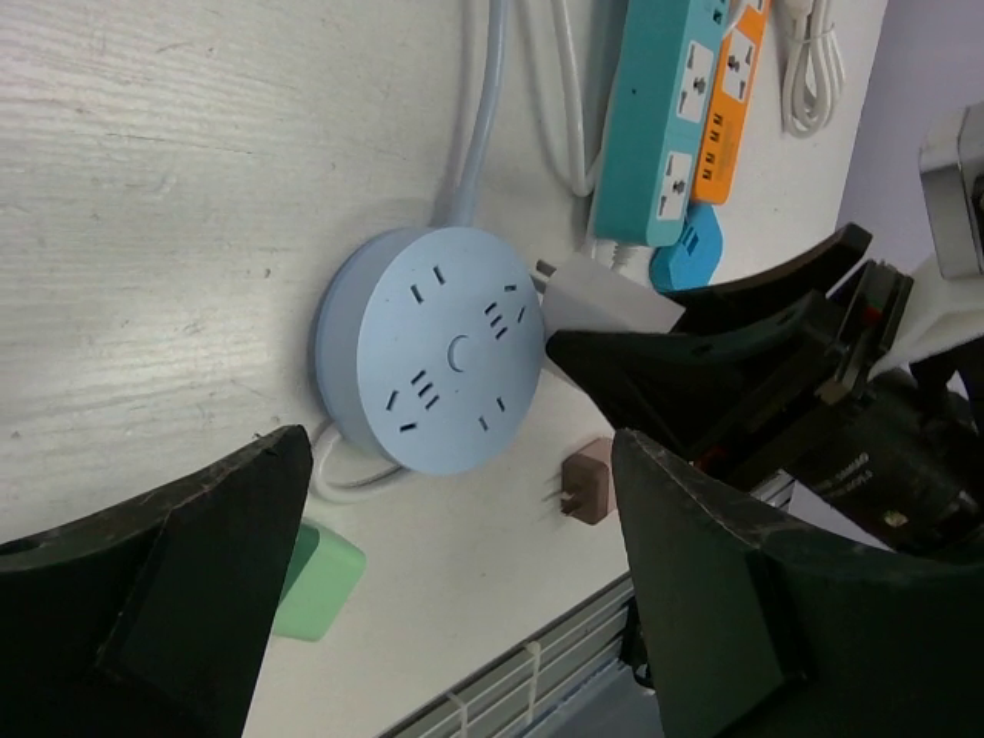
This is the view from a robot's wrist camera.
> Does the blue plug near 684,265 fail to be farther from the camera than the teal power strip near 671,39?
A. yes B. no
B.
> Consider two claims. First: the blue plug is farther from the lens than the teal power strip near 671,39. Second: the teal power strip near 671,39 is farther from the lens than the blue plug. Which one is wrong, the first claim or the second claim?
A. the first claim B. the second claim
B.
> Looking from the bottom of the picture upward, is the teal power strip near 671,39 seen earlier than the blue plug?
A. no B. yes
A.
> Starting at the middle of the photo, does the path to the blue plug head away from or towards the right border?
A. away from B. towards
B.
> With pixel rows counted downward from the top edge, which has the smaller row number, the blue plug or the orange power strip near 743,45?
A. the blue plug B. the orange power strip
B.
